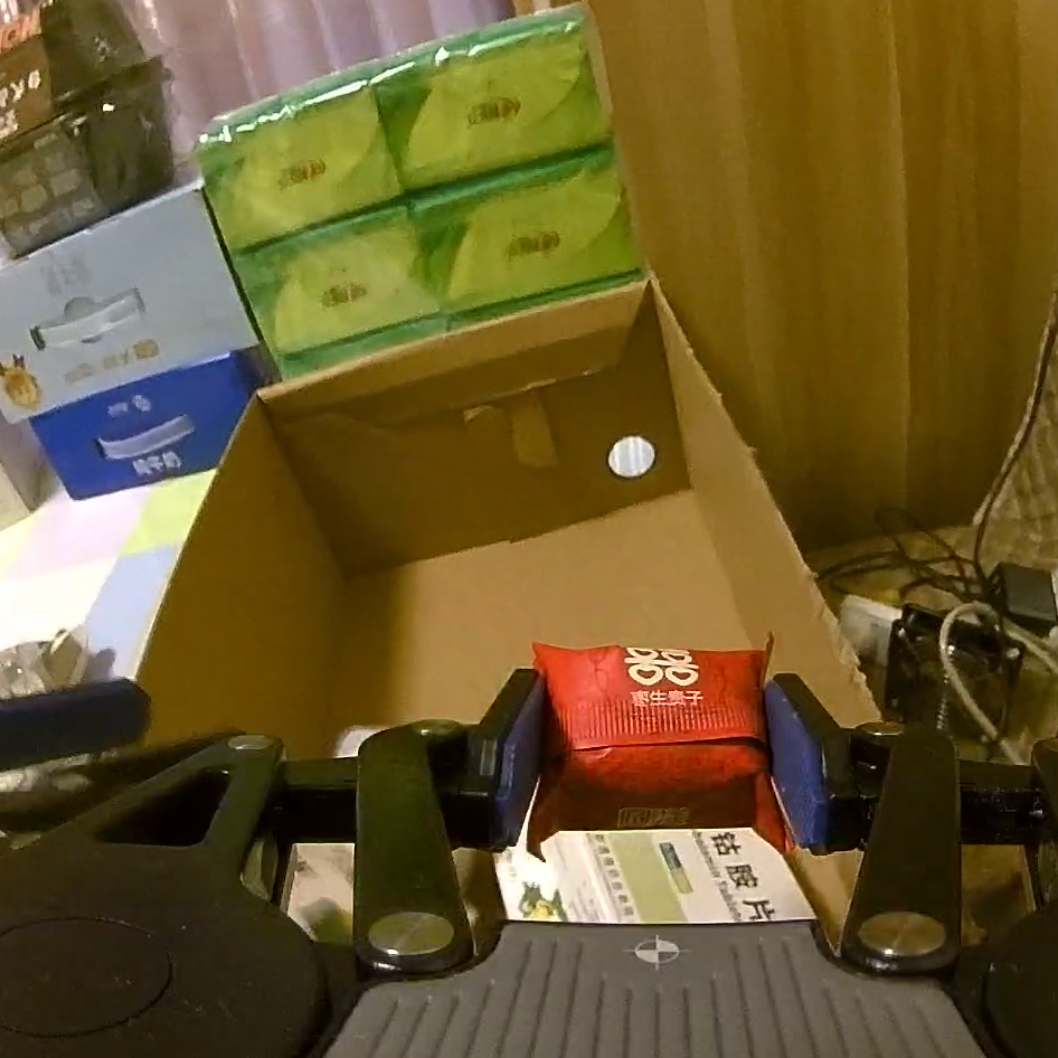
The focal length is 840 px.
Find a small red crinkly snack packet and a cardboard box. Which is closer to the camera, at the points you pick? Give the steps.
Small red crinkly snack packet: at (654, 735), depth ≈ 12.7 cm
Cardboard box: at (139, 295), depth ≈ 50.7 cm
Compare the depths: 12.7 < 50.7
Answer: small red crinkly snack packet
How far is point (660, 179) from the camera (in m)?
0.717
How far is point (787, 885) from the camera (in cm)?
24.7
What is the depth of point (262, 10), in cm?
122.1
